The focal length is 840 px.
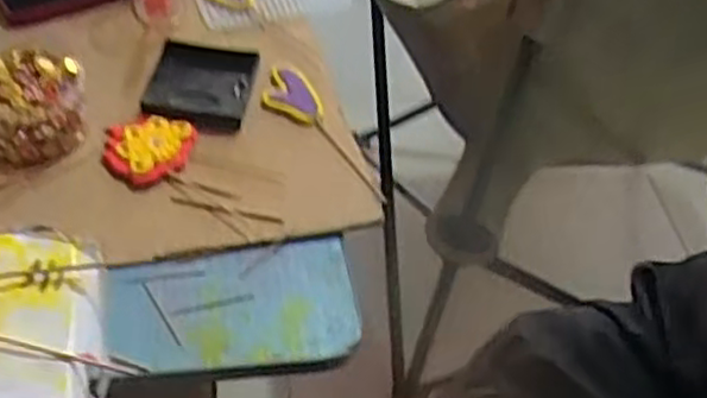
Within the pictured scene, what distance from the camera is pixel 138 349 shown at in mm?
584

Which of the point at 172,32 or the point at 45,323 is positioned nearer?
the point at 45,323

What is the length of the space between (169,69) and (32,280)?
0.374 metres

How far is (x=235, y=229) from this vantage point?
2.192ft

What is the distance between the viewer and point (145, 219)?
66.7 cm

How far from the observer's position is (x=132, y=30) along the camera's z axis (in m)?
0.824

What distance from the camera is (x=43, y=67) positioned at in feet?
2.285

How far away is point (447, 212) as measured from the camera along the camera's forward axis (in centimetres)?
81.3

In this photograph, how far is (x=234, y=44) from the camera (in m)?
0.825

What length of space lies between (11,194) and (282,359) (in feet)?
0.854

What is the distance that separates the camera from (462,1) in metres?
0.726

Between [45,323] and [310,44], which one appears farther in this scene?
[310,44]

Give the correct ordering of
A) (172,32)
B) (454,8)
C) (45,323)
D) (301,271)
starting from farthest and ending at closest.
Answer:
1. (172,32)
2. (454,8)
3. (301,271)
4. (45,323)

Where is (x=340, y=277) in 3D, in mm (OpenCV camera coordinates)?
(-11, 62, 662)

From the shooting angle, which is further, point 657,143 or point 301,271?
point 657,143

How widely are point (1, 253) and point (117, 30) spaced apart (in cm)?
41.5

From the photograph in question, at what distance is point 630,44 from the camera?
650 mm

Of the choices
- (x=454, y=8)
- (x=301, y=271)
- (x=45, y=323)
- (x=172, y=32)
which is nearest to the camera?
(x=45, y=323)

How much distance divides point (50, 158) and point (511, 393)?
49.0 centimetres

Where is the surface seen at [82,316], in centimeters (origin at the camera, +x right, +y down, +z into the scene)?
(-14.4, 6.2, 43.6)

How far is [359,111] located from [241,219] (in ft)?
2.194

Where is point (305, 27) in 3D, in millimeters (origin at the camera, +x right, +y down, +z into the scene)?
(-51, -180, 897)

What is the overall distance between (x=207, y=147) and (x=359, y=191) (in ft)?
0.441
